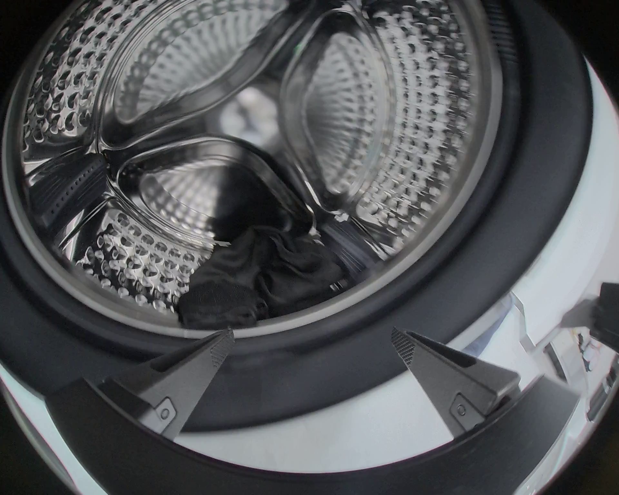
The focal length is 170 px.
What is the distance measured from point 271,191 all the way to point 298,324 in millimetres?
216

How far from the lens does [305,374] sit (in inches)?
4.03

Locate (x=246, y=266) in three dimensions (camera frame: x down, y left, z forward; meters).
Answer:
(0.023, 0.078, 0.200)

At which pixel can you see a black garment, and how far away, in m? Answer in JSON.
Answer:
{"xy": [257, 276], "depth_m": 0.192}

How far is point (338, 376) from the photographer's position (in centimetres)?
9.9

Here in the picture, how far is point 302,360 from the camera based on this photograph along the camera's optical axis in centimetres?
11.1

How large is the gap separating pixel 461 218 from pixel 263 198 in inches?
10.57

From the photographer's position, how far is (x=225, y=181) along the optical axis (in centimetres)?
23.6

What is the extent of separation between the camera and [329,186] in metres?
0.305

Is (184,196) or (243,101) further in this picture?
(184,196)

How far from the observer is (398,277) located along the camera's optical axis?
133mm

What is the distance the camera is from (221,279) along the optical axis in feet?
0.571

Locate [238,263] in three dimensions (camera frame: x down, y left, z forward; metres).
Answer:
(0.021, 0.089, 0.201)

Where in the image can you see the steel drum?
[334, 116]

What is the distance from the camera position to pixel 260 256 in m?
0.215

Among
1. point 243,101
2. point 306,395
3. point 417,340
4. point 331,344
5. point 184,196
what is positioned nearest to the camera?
point 417,340

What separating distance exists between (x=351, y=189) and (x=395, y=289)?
0.823 feet

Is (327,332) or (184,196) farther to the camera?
(184,196)
